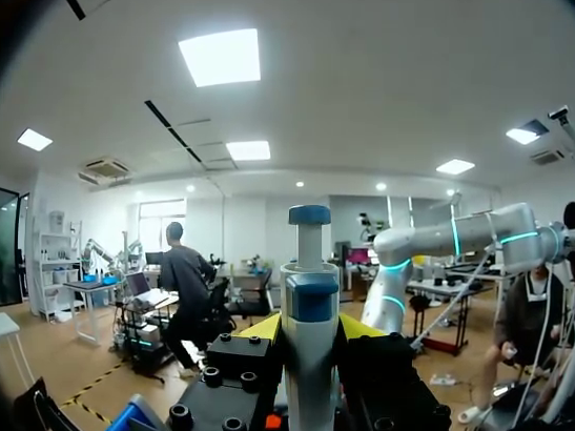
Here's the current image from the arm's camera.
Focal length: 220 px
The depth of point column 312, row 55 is 4.6 ft.
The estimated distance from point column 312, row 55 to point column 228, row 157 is 7.5 ft.
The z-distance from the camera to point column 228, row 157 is 11.1 ft.
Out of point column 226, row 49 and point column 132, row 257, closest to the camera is point column 226, row 49.
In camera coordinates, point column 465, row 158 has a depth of 9.5 ft.
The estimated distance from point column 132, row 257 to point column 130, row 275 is 11.0 ft.
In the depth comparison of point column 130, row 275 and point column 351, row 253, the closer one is point column 130, row 275.
